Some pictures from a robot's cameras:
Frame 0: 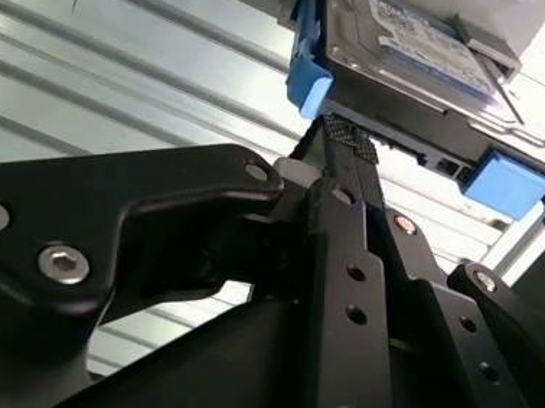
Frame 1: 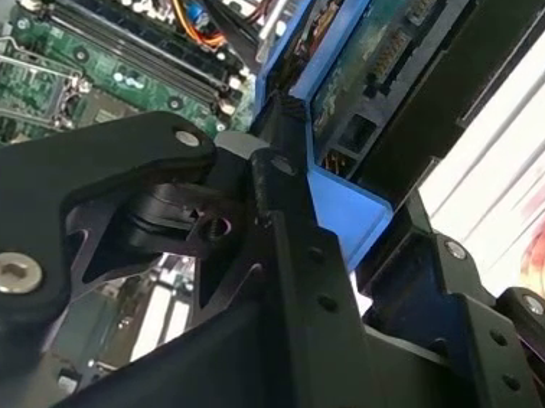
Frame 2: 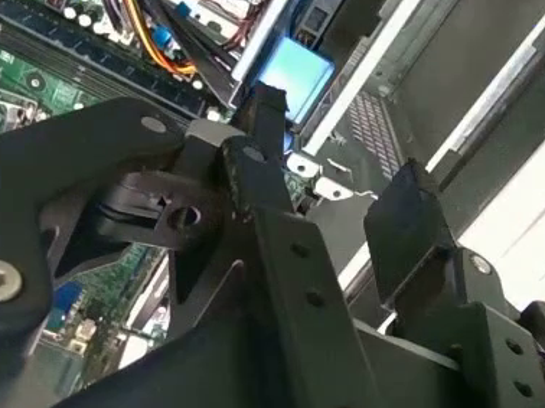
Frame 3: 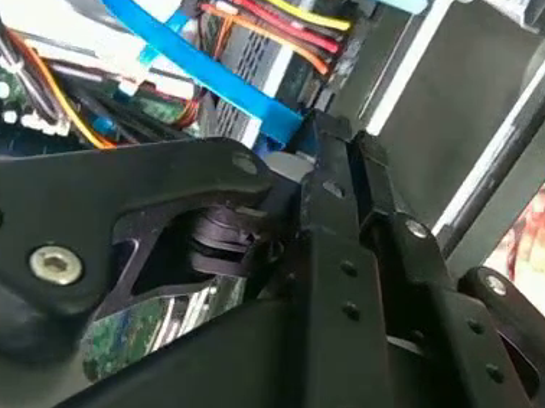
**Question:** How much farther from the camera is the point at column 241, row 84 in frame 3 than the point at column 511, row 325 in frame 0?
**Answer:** 5.4 cm

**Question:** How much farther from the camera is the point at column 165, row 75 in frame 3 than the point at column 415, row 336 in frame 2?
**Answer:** 20.5 cm

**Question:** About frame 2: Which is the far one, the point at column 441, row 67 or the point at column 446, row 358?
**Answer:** The point at column 441, row 67

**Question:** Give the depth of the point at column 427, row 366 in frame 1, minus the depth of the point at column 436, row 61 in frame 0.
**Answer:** -14.7 cm

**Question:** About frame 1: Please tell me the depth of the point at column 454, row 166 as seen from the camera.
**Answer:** Approx. 47.1 cm

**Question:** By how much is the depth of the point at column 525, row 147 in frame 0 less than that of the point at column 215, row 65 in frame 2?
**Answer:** 8.4 cm

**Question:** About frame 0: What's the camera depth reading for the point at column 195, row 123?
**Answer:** Approx. 38.0 cm

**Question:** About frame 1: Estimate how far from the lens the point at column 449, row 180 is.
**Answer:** Approx. 47.8 cm

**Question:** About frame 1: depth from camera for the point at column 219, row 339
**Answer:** Approx. 7.7 cm

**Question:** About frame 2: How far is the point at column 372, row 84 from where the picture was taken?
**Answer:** Approx. 36.1 cm

